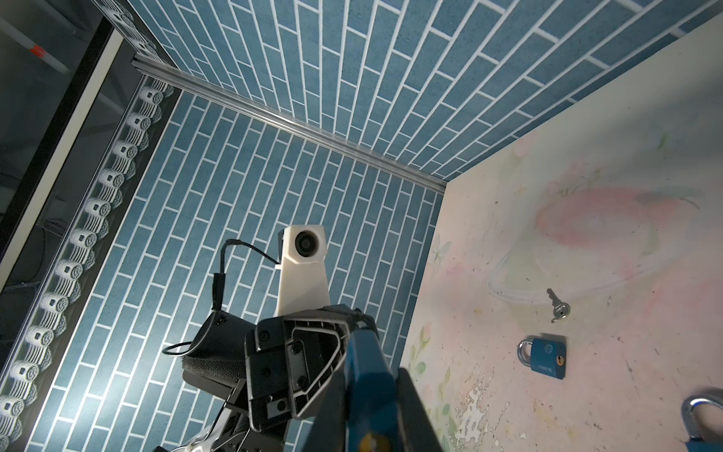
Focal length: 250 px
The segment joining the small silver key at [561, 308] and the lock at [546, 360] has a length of 6.3 cm.
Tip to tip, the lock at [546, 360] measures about 6.1 cm.
